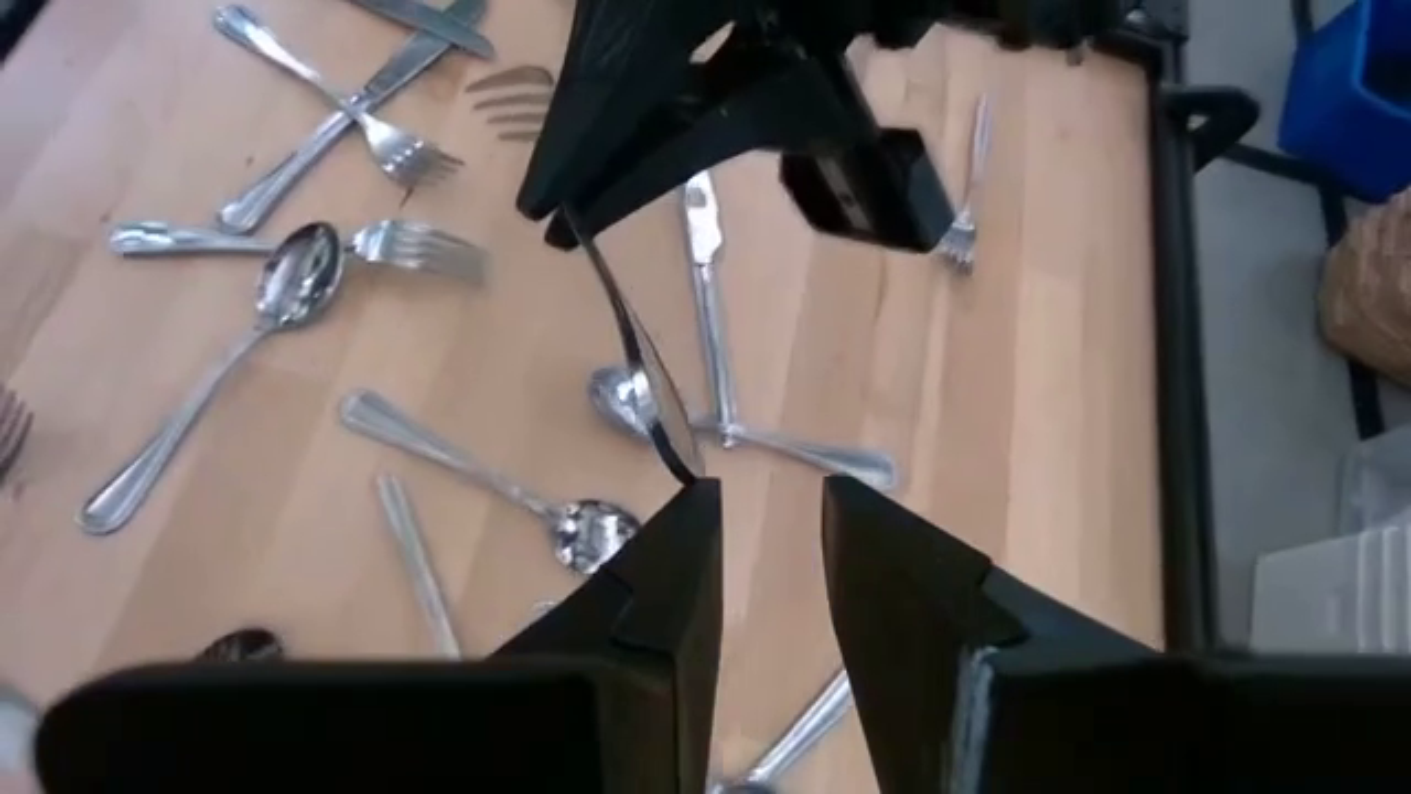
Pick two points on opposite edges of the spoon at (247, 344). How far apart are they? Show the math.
True span ~ 17.8 cm
Opposite edges: (96, 534), (336, 234)
Span in the image = sqrt((336 - 96)**2 + (534 - 234)**2) = 384 px
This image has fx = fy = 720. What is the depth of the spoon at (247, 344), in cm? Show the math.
Distance from the camera = focal length * true span / span in the image = 720 * 17.8 / 384 = 33.4 cm
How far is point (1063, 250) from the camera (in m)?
0.489
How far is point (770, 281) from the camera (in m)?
0.439
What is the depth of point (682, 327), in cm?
41.8
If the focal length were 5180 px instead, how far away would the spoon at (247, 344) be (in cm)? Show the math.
Distance from the camera = focal length * true span / span in the image = 5180 * 17.8 / 384 = 240.1 cm
